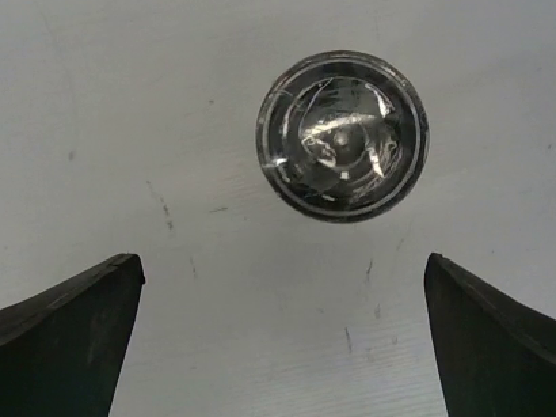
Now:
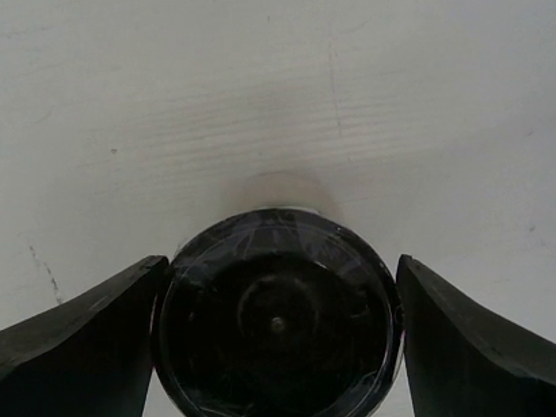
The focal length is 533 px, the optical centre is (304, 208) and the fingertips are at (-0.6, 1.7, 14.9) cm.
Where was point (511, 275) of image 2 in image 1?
[535, 185]
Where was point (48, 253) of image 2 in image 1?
[161, 185]
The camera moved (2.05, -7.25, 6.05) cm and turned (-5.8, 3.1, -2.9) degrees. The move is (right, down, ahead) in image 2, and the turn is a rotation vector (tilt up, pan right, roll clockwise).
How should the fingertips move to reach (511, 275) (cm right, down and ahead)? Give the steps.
Same point in image 1: (535, 185)
Lens distortion: small
With the camera's turn undone = (535, 185) rotated by (5.8, -3.1, 2.9) degrees = (505, 143)
Disparity in y = 143 − 275 = -132 px
Pixels from centre = 143 − 208 = -65 px
Depth = (focal length × move down − pixels from centre × move ahead) ÷ disparity = (533 × (-7.25) − (-65) × 6.05) ÷ (-132) = (-3864.25 − (-393.25)) ÷ (-132) = -3471 ÷ (-132) = 26.3 cm
Right of the camera = (x − centre x) × depth ÷ focal length = (511 − 304) × 26.3 ÷ 533 = 10.2 cm
Down from the camera = (y − centre y) × depth ÷ focal length = (275 − 208) × 26.3 ÷ 533 = 3.3 cm
From the fingertips = (right, down, depth) − fingertips = (10.2, 3.3, 26.3) − (-0.6, 1.7, 14.9) = (10.8, 1.6, 11.4) cm
Would closing now pinch that exact spot? no
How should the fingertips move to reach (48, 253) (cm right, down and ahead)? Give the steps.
Same point in image 1: (161, 185)
Lens distortion: small
With the camera's turn undone = (161, 185) rotated by (5.8, -3.1, 2.9) degrees = (131, 122)
Disparity in y = 122 − 253 = -131 px
Pixels from centre = 122 − 208 = -86 px
Depth = (focal length × move down − pixels from centre × move ahead) ÷ disparity = (533 × (-7.25) − (-86) × 6.05) ÷ (-131) = (-3864.25 − (-520.3)) ÷ (-131) = -3343.95 ÷ (-131) = 25.5 cm
Right of the camera ≈ -12.4 cm
Down from the camera ≈ 2.2 cm
From the fingertips = (right, down, depth) − fingertips = (-12.4, 2.2, 25.5) − (-0.6, 1.7, 14.9) = (-11.8, 0.5, 10.6) cm
Would closing now pinch that exact spot? no
